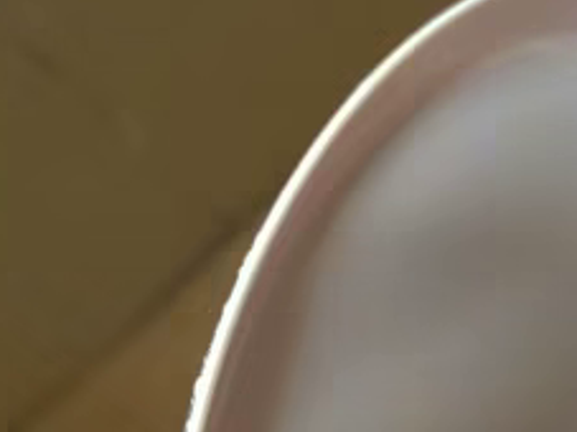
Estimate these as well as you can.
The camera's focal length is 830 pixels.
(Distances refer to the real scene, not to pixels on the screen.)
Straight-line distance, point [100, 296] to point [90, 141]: 12.2cm.
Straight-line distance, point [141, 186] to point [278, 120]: 9.9cm.
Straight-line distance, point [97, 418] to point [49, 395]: 6.6cm.
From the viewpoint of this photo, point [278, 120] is 54.6cm away.
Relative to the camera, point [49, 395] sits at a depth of 59.8cm.
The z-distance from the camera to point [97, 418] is 55.3cm.
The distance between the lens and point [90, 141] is 50.3cm.
